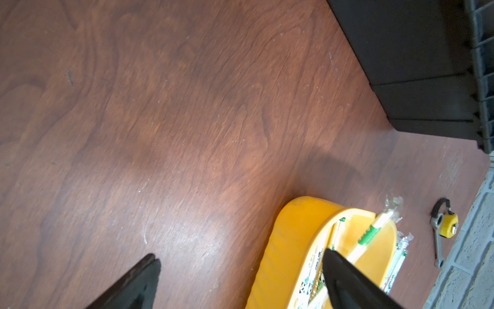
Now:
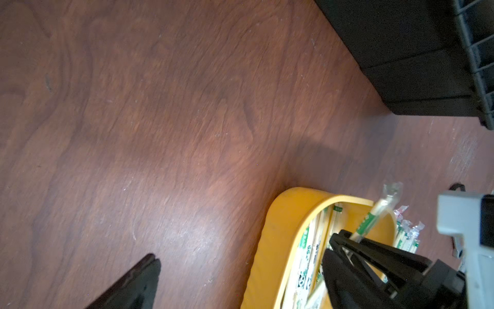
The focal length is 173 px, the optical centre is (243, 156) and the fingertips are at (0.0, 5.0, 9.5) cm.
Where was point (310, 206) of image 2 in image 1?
[323, 216]
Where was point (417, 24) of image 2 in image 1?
[432, 50]
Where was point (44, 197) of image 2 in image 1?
[56, 196]
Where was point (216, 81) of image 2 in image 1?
[238, 87]
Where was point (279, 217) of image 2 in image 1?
[289, 225]
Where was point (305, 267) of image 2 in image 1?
[307, 274]
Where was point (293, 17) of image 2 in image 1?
[315, 30]
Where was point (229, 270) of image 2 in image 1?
[235, 275]
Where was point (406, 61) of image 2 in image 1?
[415, 83]
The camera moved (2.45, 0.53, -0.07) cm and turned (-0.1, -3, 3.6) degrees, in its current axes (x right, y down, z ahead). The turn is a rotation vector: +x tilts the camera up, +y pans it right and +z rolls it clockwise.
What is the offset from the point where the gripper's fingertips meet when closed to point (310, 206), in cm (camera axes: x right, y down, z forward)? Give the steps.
Same point in image 1: (323, 216)
Lens distortion: small
With the camera's turn undone = (323, 216) rotated by (0.1, 3, -3.6) degrees = (338, 212)
Shift in x = 338 - 310 = 28 px
Pixels from centre = 338 - 243 = 95 px
Depth = (focal length * move right - pixels from centre * move ahead) / shift = (173 * 2.45 - 95 * (-0.07)) / 28 = (423.85 - (-6.65)) / 28 = 430.5 / 28 = 15.4 cm
Right of the camera: about 5.9 cm
Down from the camera: about 4.2 cm
Offset = (right, down, depth) - fingertips = (5.9, 4.2, 15.4) - (0.0, 5.0, 9.5) = (5.9, -0.8, 5.9) cm
Would closing now pinch that exact spot? no
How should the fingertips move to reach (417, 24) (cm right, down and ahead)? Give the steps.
Same point in image 1: (432, 50)
Lens distortion: small
With the camera's turn undone = (432, 50) rotated by (0.1, 3, -3.6) degrees = (446, 30)
Shift in x = 446 - 417 = 29 px
Pixels from centre = 446 - 243 = 203 px
Depth = (focal length * move right - pixels from centre * move ahead) / shift = (173 * 2.45 - 203 * (-0.07)) / 29 = (423.85 - (-14.21)) / 29 = 438.06 / 29 = 15.1 cm
Right of the camera: about 15.2 cm
Down from the camera: about -10.8 cm
Offset = (right, down, depth) - fingertips = (15.2, -10.8, 15.1) - (0.0, 5.0, 9.5) = (15.2, -15.8, 5.6) cm
Would closing now pinch that exact spot? no
